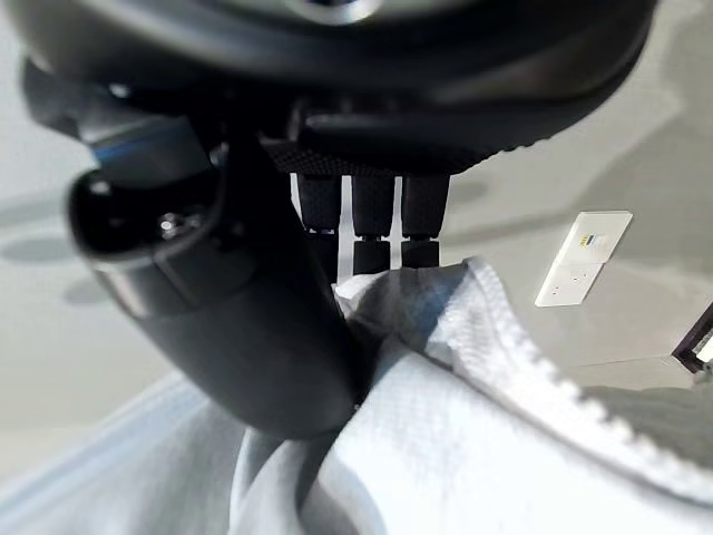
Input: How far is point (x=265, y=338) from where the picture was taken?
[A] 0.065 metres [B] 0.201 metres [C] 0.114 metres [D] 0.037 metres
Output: [A]
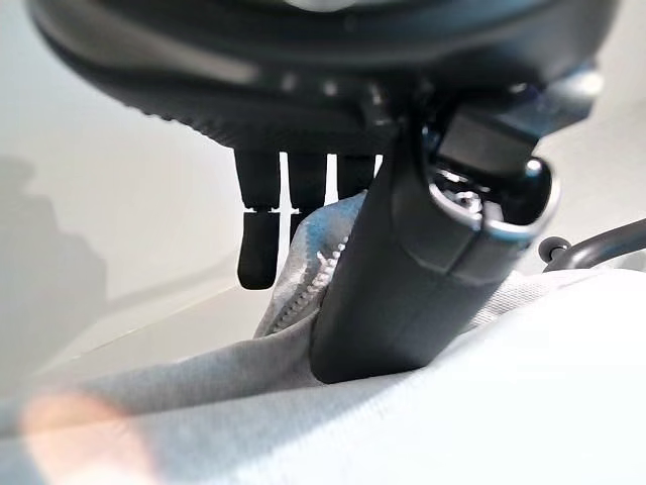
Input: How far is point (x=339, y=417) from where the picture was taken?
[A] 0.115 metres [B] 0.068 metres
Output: [B]
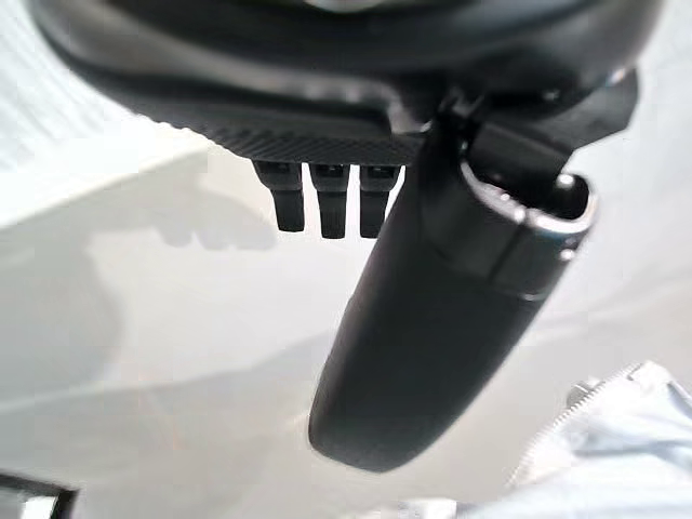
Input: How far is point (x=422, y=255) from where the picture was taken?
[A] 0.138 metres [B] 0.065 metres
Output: [B]
